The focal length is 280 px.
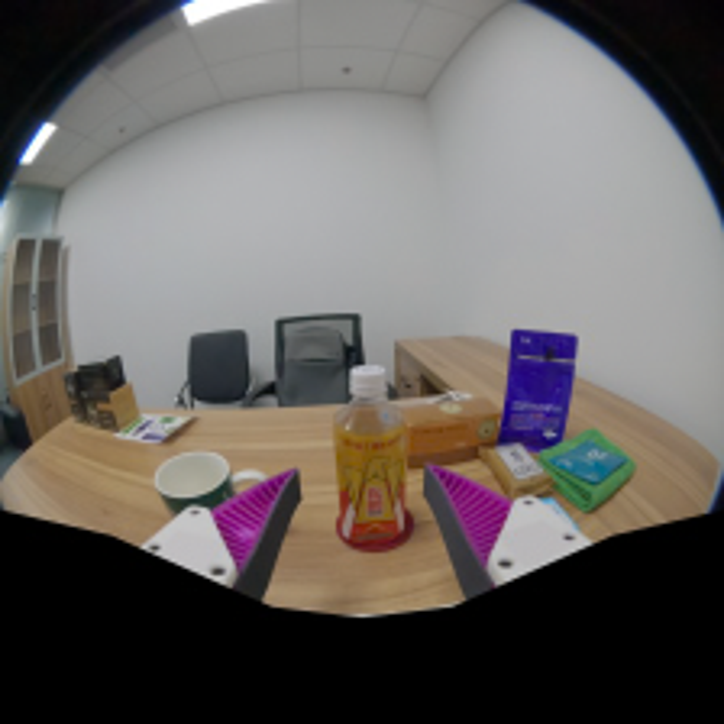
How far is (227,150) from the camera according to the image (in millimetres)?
1271

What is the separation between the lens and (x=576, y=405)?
549 millimetres

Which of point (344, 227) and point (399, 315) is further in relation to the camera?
point (399, 315)

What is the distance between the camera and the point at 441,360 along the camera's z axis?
99.4 cm

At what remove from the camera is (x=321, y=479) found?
1.245 feet

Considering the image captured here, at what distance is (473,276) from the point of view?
139.8 centimetres

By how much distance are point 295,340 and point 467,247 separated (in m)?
1.049

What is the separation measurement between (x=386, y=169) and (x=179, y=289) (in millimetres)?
1502

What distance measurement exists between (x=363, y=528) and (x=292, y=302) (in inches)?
59.72

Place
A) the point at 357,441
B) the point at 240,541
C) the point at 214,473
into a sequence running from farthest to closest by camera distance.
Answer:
the point at 214,473
the point at 357,441
the point at 240,541

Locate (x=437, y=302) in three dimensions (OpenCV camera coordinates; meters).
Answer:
(0.470, -0.369, 1.725)

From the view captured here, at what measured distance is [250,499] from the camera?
0.105 meters

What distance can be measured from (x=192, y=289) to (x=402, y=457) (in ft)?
5.736

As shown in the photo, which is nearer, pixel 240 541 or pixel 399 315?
pixel 240 541

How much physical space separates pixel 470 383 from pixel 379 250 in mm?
1139

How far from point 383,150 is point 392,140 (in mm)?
116

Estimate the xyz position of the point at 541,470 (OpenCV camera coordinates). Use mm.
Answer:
(236, 146, 298)

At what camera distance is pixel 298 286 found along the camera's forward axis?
1582mm

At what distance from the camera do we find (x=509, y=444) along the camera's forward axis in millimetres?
417

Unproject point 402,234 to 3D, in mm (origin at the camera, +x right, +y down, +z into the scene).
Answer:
(235, -769, 1594)

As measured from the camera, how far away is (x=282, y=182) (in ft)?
4.614

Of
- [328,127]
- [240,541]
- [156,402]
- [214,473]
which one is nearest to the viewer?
[240,541]

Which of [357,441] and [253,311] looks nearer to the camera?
[357,441]
